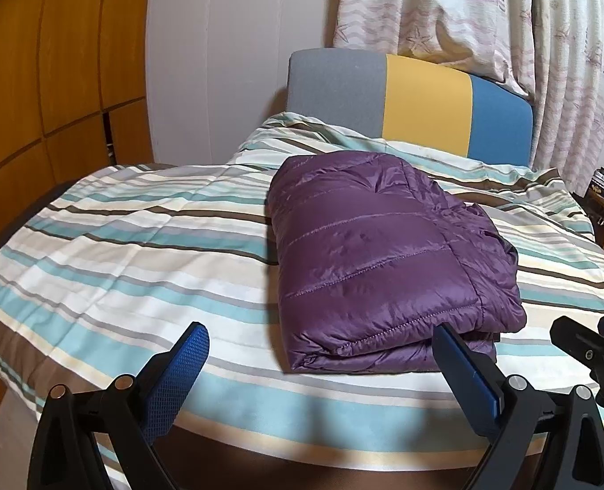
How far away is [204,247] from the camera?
1.192 feet

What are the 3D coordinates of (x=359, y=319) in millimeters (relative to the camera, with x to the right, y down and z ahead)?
(39, 51, 181)

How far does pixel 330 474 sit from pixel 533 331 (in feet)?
0.947

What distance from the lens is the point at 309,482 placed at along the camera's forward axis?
5.56 inches

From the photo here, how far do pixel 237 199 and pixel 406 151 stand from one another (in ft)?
2.507

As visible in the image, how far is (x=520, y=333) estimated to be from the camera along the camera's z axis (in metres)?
0.236

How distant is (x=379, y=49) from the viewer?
1002mm

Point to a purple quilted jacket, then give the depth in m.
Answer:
(383, 260), 0.206 m

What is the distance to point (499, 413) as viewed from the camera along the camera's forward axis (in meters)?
0.052

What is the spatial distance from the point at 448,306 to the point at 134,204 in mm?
538

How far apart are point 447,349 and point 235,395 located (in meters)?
0.181

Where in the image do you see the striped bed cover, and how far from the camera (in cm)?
(135, 255), 34.7 cm

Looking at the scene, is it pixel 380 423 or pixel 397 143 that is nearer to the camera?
pixel 380 423

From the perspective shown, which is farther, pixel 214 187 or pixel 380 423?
pixel 214 187

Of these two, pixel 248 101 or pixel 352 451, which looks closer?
pixel 352 451

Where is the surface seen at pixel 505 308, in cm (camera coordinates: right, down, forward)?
(17.9, 5.6, 18.8)

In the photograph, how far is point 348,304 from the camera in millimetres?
189

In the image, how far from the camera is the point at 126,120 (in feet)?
4.075

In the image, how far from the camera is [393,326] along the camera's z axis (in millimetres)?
177
